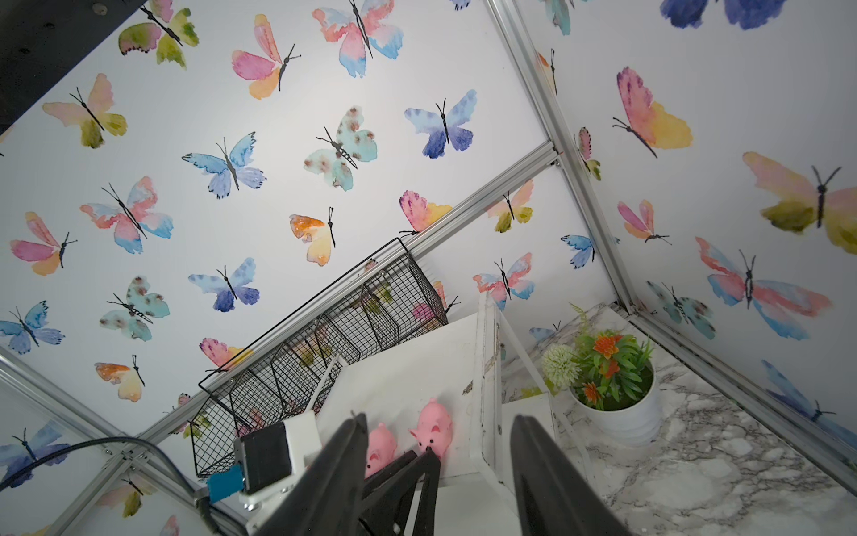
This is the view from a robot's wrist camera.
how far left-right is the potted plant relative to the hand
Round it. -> Right by 25 cm
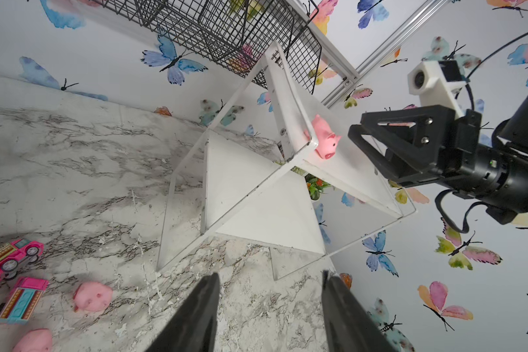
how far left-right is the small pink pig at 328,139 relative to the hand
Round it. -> Right by 6 cm
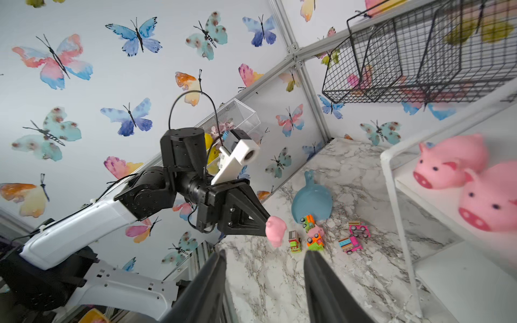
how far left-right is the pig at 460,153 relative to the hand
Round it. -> Right by 15 cm
